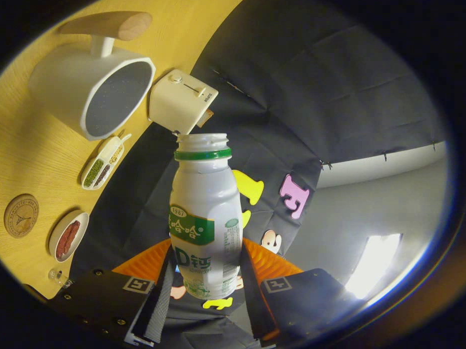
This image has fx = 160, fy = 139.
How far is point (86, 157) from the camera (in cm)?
33.3
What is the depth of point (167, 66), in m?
0.416
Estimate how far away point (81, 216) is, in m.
0.389
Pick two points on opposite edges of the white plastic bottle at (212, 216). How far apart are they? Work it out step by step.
True span ≈ 5.2 cm
Opposite edges: (168, 218), (241, 215)
Apparent span = sqrt((241 - 168)^2 + (218 - 215)^2) = 73 px
